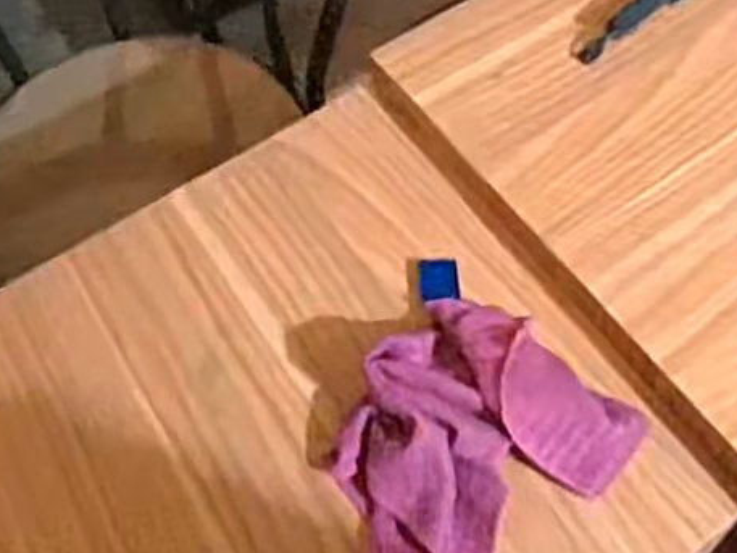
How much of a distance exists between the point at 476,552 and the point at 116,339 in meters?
0.27

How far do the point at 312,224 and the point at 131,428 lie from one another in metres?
0.17

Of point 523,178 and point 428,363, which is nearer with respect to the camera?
point 428,363

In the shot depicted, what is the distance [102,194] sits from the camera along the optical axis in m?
1.02

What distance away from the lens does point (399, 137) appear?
29.08 inches

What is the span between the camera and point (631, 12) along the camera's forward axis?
727 millimetres

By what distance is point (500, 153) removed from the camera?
27.09 inches

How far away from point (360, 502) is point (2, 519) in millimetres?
209

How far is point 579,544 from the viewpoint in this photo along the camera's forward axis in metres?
0.59

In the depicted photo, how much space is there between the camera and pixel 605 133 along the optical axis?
2.266ft

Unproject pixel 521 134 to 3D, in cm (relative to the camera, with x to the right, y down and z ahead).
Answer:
(10.8, -9.9, 69.5)

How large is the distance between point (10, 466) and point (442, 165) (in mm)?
333

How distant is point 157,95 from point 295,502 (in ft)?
1.88

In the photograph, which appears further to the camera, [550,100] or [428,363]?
[550,100]

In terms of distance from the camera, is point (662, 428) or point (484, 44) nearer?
point (662, 428)

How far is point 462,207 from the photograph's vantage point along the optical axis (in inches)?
27.86

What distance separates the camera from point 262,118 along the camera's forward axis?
1032 millimetres

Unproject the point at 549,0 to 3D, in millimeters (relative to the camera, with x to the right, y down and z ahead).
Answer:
(139, -210, 750)

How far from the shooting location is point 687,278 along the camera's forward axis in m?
0.63

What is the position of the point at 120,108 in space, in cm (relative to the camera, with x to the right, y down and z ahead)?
(-25.0, -17.6, 106.4)

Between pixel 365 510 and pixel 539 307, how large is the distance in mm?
165
